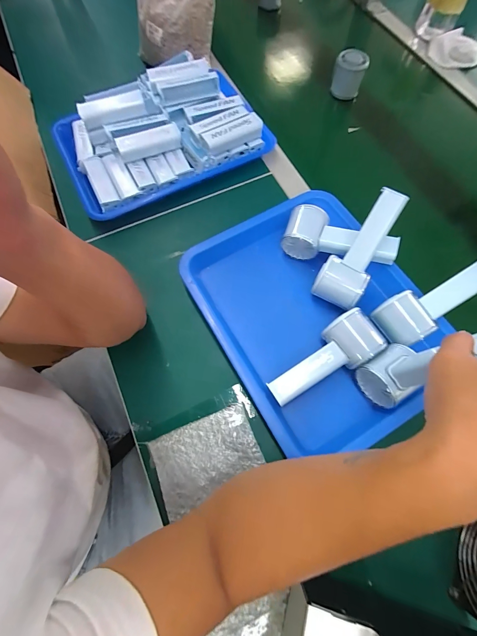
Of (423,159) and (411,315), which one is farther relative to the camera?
(423,159)

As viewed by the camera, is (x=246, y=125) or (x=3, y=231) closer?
(x=3, y=231)

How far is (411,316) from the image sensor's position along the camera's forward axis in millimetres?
361

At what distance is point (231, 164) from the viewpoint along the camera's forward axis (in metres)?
0.51

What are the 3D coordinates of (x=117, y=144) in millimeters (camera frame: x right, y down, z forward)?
(-192, -276, 471)

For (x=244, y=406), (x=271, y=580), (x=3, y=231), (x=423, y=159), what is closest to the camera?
(x=3, y=231)

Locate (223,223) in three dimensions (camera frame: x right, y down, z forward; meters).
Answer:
(-0.025, -0.158, 0.495)

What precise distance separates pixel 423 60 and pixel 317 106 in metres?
0.25

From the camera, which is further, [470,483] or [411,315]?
[411,315]

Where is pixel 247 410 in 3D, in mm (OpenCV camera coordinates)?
(11, 116, 373)

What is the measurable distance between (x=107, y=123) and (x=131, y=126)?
3.6 cm

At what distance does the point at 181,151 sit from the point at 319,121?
1.230 feet

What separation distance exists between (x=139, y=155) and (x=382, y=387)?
505mm

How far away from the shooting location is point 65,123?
52.6 cm

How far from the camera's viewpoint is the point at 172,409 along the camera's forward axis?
37.7 centimetres

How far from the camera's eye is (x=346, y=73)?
1.850 feet

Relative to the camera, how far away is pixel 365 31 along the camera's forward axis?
74.9 centimetres

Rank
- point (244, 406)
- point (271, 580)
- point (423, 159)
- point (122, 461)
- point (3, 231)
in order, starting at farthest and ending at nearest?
point (423, 159) > point (122, 461) > point (244, 406) > point (271, 580) > point (3, 231)

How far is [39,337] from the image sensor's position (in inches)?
12.10

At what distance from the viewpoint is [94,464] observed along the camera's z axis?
362 mm

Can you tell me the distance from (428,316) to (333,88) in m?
0.50

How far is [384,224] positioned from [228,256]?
0.21 meters

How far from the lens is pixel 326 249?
414mm
